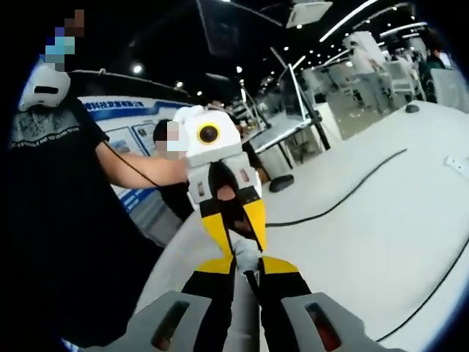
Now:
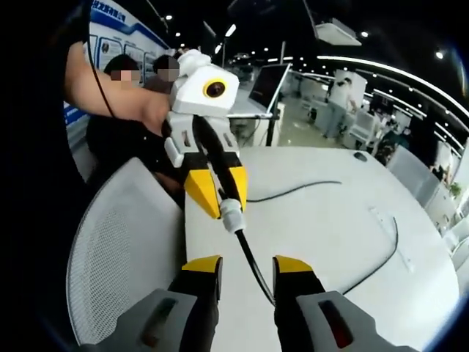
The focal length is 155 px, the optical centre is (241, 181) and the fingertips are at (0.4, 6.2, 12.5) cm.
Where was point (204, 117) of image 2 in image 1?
[220, 161]
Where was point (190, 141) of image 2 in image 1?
[205, 190]
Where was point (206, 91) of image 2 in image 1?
[201, 139]
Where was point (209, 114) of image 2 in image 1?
[221, 157]
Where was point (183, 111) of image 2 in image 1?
[197, 164]
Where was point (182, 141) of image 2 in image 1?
[198, 192]
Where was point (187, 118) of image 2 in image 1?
[203, 168]
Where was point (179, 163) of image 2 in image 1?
[199, 213]
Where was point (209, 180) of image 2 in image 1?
[220, 224]
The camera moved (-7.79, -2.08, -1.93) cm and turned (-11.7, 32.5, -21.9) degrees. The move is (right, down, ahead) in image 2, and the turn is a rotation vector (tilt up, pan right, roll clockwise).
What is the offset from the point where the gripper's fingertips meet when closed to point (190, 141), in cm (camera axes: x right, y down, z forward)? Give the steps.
In image 1: (205, 190)
Lens distortion: small
With the camera's turn undone = (205, 190) rotated by (11.7, -32.5, 21.9) degrees = (89, 113)
Shift in x = 89 - 190 = -101 px
Pixels from centre = 89 - 241 = -152 px
Depth = (focal length * move right - pixels from centre * move ahead) / shift = (155 * (-7.79) - (-152) * (-1.93)) / (-101) = (-1207.45 - 293.36) / (-101) = -1500.81 / (-101) = 14.9 cm
Right of the camera: about -5.2 cm
Down from the camera: about -4.1 cm
From the fingertips = (right, down, depth) - fingertips = (-5.2, -4.1, 14.9) - (0.4, 6.2, 12.5) = (-5.6, -10.3, 2.4) cm
Between the fingers? no
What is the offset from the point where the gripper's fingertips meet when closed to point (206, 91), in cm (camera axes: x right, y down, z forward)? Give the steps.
In image 1: (201, 139)
Lens distortion: large, but it mostly cancels out here
With the camera's turn undone = (201, 139) rotated by (11.7, -32.5, 21.9) degrees = (106, 37)
Shift in x = 106 - 206 = -100 px
Pixels from centre = 106 - 241 = -135 px
Depth = (focal length * move right - pixels from centre * move ahead) / shift = (155 * (-7.79) - (-135) * (-1.93)) / (-100) = (-1207.45 - 260.55) / (-100) = -1468 / (-100) = 14.7 cm
Right of the camera: about -3.9 cm
Down from the camera: about -10.0 cm
From the fingertips = (right, down, depth) - fingertips = (-3.9, -10.0, 14.7) - (0.4, 6.2, 12.5) = (-4.3, -16.2, 2.2) cm
Between the fingers? no
